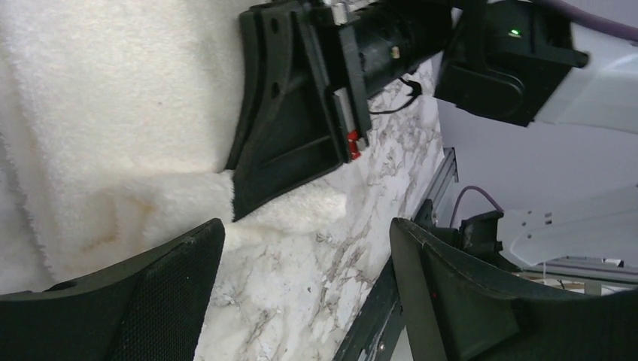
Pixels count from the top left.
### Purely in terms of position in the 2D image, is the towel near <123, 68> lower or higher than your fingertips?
The towel near <123, 68> is higher in the 2D image.

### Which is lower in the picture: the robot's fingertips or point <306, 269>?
In the picture, point <306, 269> appears lower than the robot's fingertips.

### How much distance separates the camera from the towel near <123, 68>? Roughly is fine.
16 centimetres or so.

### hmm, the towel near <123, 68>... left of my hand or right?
My answer: left.

